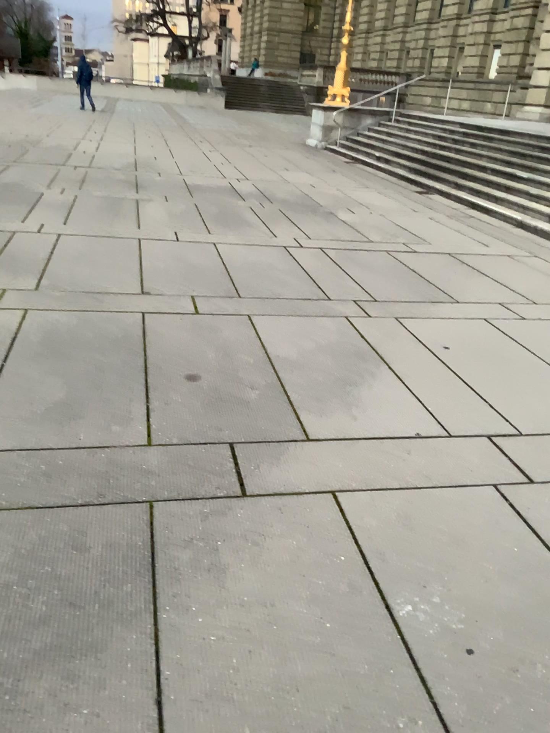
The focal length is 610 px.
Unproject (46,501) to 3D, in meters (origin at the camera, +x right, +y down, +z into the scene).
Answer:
(-0.85, 0.53, 2.27)

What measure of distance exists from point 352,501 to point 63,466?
3.90 feet

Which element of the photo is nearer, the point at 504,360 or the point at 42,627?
the point at 42,627

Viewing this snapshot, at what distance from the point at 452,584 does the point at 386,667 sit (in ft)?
1.49

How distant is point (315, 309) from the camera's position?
4.54m

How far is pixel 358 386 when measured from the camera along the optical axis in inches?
135

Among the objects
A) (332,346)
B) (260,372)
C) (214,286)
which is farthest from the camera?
(214,286)

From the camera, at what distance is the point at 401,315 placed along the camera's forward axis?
15.2ft

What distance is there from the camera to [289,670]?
1.72 m

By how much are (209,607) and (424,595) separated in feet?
2.35

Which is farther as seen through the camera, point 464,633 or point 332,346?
point 332,346

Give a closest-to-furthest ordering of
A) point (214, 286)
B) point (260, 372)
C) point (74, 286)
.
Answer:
1. point (260, 372)
2. point (74, 286)
3. point (214, 286)

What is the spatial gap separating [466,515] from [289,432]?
0.89 m

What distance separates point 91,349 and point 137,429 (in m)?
0.94

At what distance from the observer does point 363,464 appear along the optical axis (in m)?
2.73

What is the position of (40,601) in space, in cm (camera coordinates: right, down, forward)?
(-71, 73, 184)

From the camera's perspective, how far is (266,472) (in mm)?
2598

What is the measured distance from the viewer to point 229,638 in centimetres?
179

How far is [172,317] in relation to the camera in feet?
13.5

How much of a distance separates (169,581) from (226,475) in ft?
2.10

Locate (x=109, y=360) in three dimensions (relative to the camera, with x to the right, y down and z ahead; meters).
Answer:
(-0.93, 0.01, 3.41)

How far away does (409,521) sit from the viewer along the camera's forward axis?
2381 millimetres

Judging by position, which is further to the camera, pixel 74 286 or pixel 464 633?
pixel 74 286
